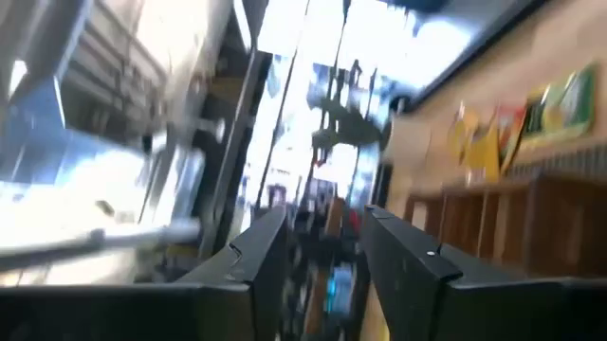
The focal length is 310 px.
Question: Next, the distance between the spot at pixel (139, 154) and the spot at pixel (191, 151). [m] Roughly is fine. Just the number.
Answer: 1.0

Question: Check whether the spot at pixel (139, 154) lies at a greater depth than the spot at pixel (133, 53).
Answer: yes

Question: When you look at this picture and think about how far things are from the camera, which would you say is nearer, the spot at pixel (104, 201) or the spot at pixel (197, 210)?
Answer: spot at pixel (104, 201)

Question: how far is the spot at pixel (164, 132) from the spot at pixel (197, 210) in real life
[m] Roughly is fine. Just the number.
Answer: 1.2

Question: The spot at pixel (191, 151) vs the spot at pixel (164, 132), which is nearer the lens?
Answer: spot at pixel (164, 132)

